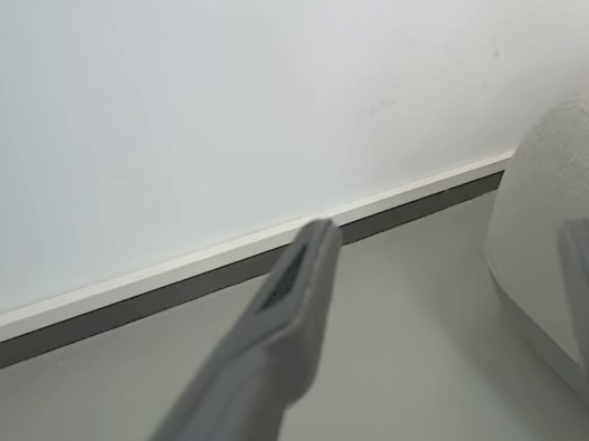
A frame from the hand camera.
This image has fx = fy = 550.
**Question:** Range to point (360, 92)?
**Answer:** 65.9 centimetres

**Question:** Range to point (387, 209)?
**Answer:** 79.9 centimetres

**Question:** Range to point (502, 324)?
**Answer:** 67.9 centimetres

**Question:** Range to point (115, 315)?
**Answer:** 70.0 centimetres

**Question:** Range to point (503, 114)?
**Answer:** 79.3 centimetres

**Question:** Range to point (478, 75)?
**Answer:** 72.3 centimetres

